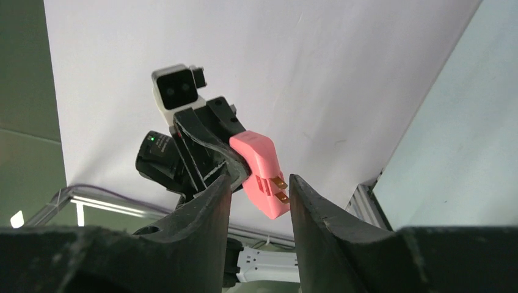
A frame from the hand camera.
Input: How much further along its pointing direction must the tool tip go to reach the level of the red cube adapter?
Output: 0.017 m
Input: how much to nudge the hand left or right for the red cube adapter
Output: right: 0.004 m
